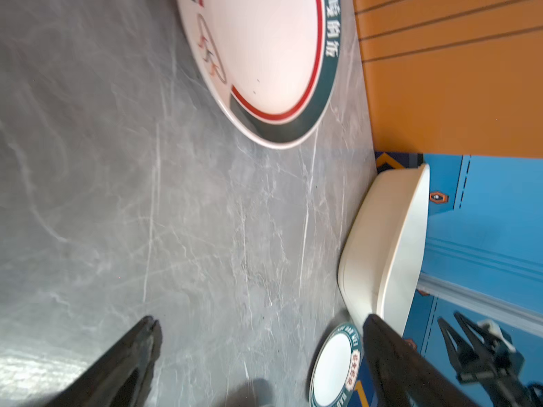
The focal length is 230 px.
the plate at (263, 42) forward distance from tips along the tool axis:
18.0 centimetres
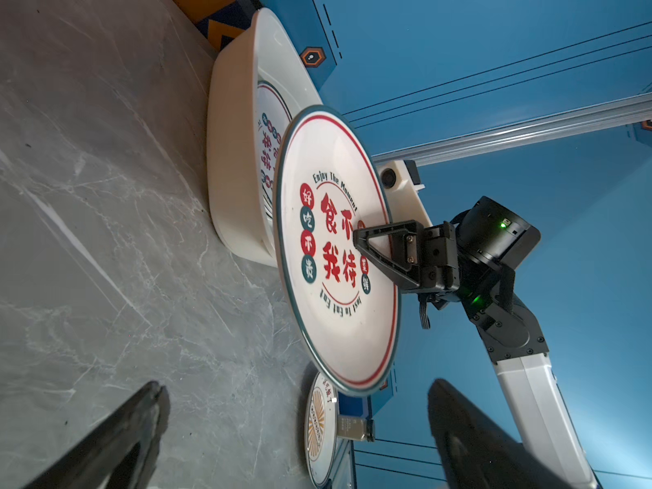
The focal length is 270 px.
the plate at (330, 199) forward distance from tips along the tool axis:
15.5 centimetres
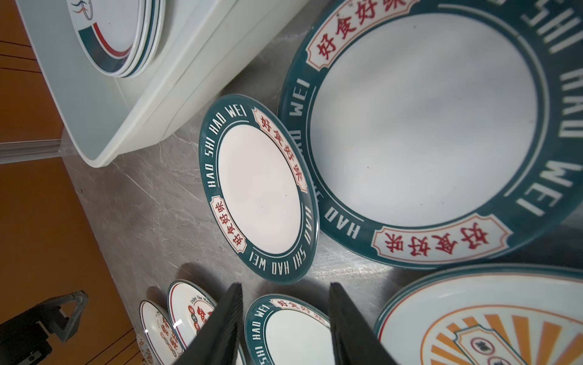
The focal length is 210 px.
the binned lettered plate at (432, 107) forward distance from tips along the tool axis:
7.7 centimetres
